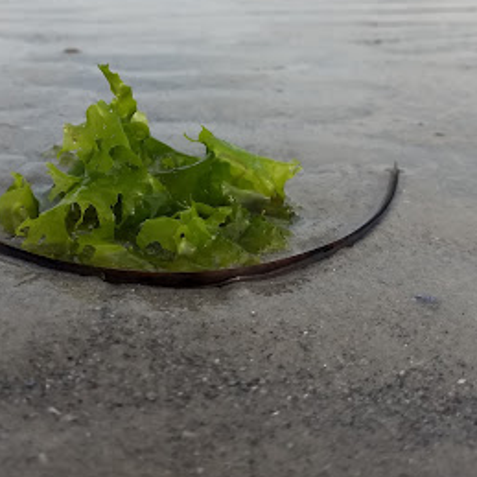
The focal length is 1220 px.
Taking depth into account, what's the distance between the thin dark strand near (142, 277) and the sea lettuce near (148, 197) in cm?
about 4.2 cm
